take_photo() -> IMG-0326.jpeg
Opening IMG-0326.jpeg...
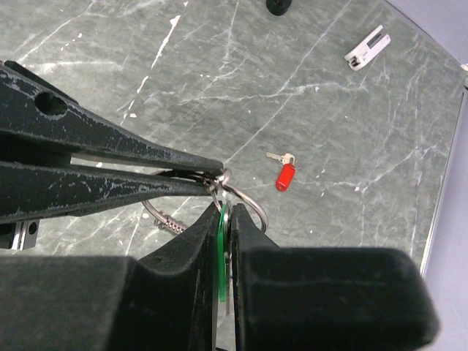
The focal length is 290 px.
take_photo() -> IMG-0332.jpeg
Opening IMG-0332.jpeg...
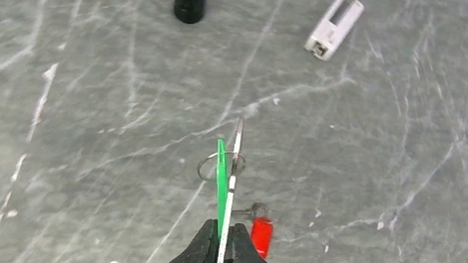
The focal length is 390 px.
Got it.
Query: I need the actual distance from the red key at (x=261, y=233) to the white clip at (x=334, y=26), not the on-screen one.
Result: The distance separating the red key at (x=261, y=233) and the white clip at (x=334, y=26) is roughly 28.5 cm.
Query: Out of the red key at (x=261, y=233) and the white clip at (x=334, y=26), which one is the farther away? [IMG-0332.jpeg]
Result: Of the red key at (x=261, y=233) and the white clip at (x=334, y=26), the more remote from the camera is the white clip.
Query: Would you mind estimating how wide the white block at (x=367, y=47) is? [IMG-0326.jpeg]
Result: The white block at (x=367, y=47) has a width of 3.9 cm.
